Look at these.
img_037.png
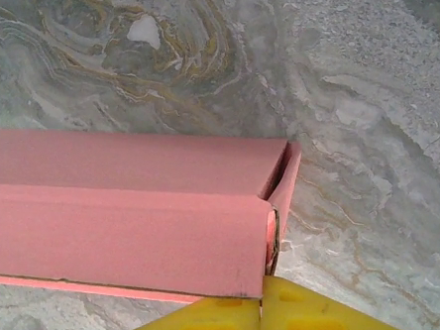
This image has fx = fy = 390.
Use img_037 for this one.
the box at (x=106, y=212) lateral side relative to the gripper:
Left.
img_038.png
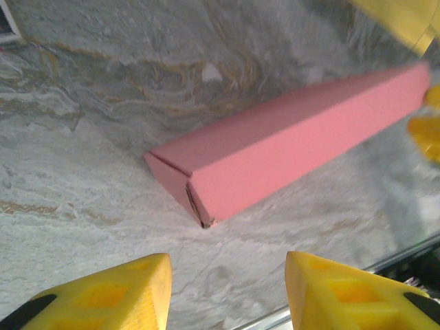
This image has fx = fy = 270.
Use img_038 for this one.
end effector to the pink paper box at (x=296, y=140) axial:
7.5 cm.
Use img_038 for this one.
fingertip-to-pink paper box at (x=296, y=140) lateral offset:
Right by 3.9 cm.
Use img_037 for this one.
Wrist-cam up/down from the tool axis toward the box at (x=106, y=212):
Up.
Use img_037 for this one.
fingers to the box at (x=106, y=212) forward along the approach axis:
1.6 cm.
